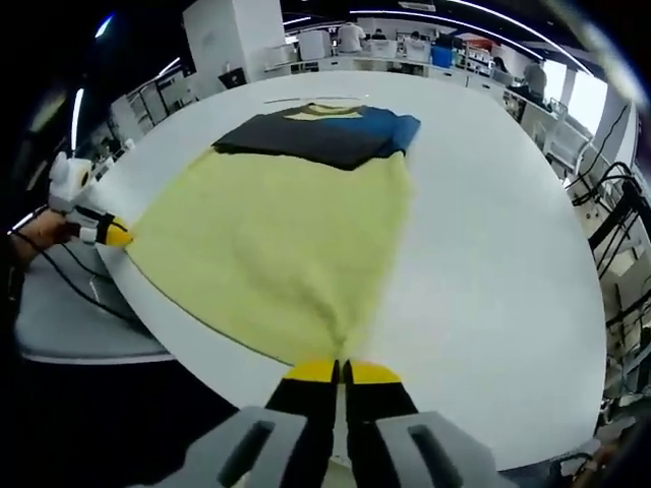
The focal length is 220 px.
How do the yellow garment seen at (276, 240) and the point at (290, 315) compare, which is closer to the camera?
the point at (290, 315)
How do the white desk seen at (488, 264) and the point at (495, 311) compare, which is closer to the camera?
the point at (495, 311)
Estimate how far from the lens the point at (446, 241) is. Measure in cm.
approx. 16.4 cm
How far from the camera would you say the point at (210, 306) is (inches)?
approx. 5.7 in
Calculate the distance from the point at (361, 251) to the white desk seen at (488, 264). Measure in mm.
approx. 110 mm
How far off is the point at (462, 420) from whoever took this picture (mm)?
approx. 90 mm
